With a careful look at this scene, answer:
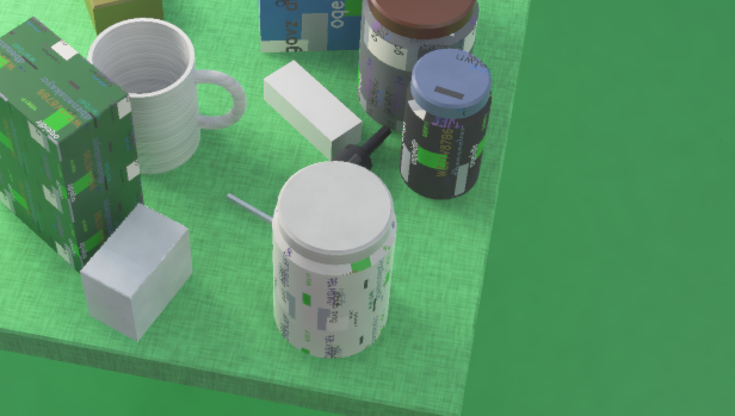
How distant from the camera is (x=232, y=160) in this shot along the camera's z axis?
3.572 feet

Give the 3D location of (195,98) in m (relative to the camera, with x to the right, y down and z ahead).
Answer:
(-0.126, -0.080, 1.053)

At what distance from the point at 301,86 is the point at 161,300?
21.0cm

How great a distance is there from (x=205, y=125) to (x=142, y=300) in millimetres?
169

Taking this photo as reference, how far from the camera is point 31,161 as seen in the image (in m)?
0.952

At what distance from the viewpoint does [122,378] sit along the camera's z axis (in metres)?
1.731

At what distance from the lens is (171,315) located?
39.60 inches

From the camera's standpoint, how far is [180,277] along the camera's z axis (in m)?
1.009

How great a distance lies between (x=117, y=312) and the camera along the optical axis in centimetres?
97.4

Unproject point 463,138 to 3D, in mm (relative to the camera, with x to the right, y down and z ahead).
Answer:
(67, -48, 1013)

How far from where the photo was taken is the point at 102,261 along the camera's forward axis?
3.156 feet

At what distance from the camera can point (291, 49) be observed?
3.782 feet

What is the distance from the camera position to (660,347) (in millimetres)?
1790

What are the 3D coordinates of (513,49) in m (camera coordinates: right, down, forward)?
(0.118, -0.128, 1.168)
